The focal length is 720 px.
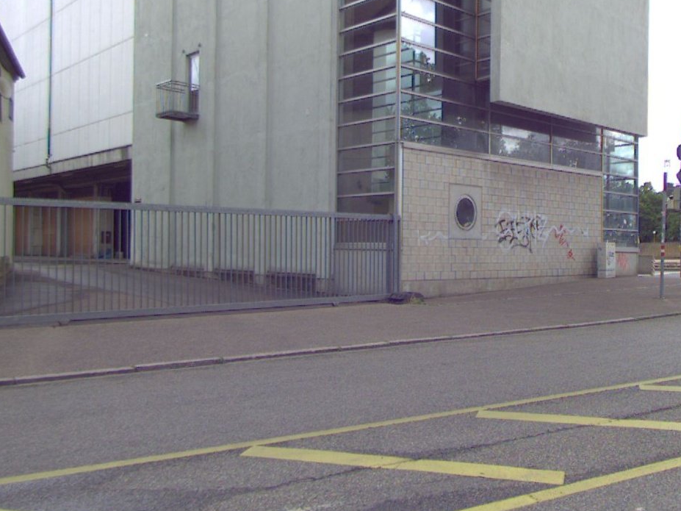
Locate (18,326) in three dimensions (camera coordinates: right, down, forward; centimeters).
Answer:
(-487, 103, 1152)

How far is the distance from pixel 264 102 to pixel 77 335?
12068 millimetres

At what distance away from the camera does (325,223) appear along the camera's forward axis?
19158 millimetres

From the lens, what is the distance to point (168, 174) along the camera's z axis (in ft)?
85.4

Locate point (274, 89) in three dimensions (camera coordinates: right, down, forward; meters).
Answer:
(-1.89, -4.63, 21.14)

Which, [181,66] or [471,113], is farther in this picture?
[181,66]

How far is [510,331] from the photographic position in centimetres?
1125

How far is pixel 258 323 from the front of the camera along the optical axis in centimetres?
1227

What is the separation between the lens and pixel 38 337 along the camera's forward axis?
417 inches

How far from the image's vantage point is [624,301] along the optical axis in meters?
15.5

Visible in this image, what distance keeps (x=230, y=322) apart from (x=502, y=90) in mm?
10228

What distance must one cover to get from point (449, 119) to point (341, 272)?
15.6 feet

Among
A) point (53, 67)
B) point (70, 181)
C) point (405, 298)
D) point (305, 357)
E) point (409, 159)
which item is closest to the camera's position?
point (305, 357)

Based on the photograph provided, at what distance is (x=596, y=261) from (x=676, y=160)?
18.9 feet

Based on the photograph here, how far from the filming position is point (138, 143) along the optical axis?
27.7 metres

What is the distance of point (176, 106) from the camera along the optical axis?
24188mm

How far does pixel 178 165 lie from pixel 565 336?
17.9 metres

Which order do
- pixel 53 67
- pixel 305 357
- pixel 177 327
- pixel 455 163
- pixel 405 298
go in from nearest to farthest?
pixel 305 357
pixel 177 327
pixel 405 298
pixel 455 163
pixel 53 67

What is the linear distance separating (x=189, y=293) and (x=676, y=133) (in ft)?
60.5

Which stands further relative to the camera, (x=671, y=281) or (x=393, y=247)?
(x=671, y=281)

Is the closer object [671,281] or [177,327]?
[177,327]

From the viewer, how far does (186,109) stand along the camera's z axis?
24.5 meters

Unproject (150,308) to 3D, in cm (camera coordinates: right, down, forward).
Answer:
(-338, 90, 1339)
